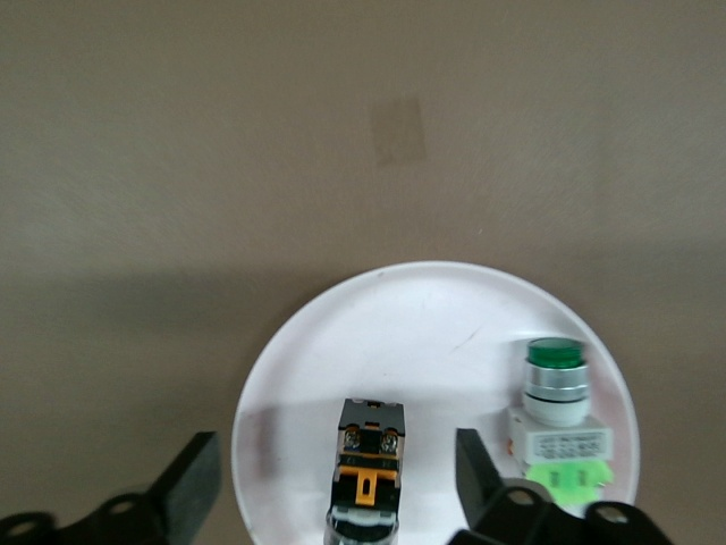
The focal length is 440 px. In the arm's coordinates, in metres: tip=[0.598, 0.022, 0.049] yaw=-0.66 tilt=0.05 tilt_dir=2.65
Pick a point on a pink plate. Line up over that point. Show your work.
Pink plate: at (374, 324)
Where the gripper would land: (347, 405)
Offset right in the picture: about 0.012 m
Offset up in the picture: about 0.035 m
Picture right, in the arm's axes = (cos(yaw), sin(yaw)) = (cos(-0.66), sin(-0.66)) = (0.790, -0.613)
Picture up, in the arm's axes = (-sin(yaw), cos(yaw)) = (0.613, 0.790)
Move = offset right * picture right + offset up * picture up = 0.012 * (0.790, -0.613) + 0.035 * (0.613, 0.790) = (0.031, 0.020) m
New position = tip + move = (0.598, 0.022) + (0.031, 0.020) = (0.629, 0.042) m
Distance to move = sqrt(0.031^2 + 0.020^2) = 0.037 m
Lined up already (within 0.02 m)? 0.037 >= 0.02, so no
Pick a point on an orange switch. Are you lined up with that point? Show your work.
Orange switch: at (368, 471)
Where the gripper would land: (347, 405)
Offset right in the picture: about 0.010 m
Offset up in the picture: about -0.020 m
Picture right, in the arm's axes = (cos(yaw), sin(yaw)) = (cos(-0.66), sin(-0.66)) = (0.790, -0.613)
Picture up, in the arm's axes = (-sin(yaw), cos(yaw)) = (0.613, 0.790)
Move = offset right * picture right + offset up * picture up = 0.010 * (0.790, -0.613) + (-0.020) * (0.613, 0.790) = (-0.004, -0.022) m
New position = tip + move = (0.598, 0.022) + (-0.004, -0.022) = (0.594, 0.000) m
Distance to move = sqrt((-0.004)^2 + (-0.022)^2) = 0.022 m
Lined up (within 0.02 m)? 0.022 >= 0.02, so no
